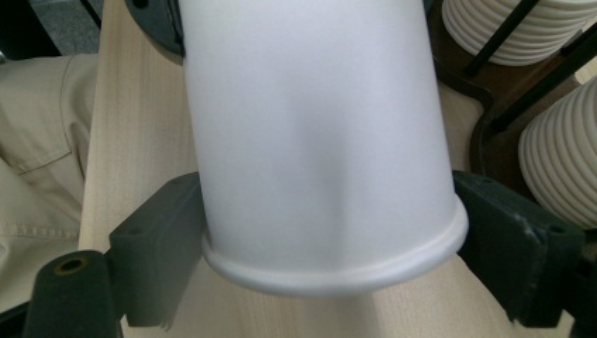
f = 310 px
- How far back from the lens is point (x=472, y=37)?
A) 25.7 cm B) 17.9 cm C) 12.5 cm D) 36.8 cm
- B
- the depth at point (x=49, y=196)?
A) 17.4 cm B) 34.1 cm C) 47.7 cm D) 24.4 cm
- D
- How far is point (x=262, y=142) from me, looking through this camera?
A) 1.3 cm B) 6.0 cm C) 2.1 cm D) 3.6 cm
- B
- Which is further into the scene, point (x=562, y=306) or point (x=49, y=134)?
A) point (x=562, y=306) B) point (x=49, y=134)
- B
- Can you tell how far point (x=268, y=145) is from the camera?
A) 3.7 cm B) 6.0 cm
- B
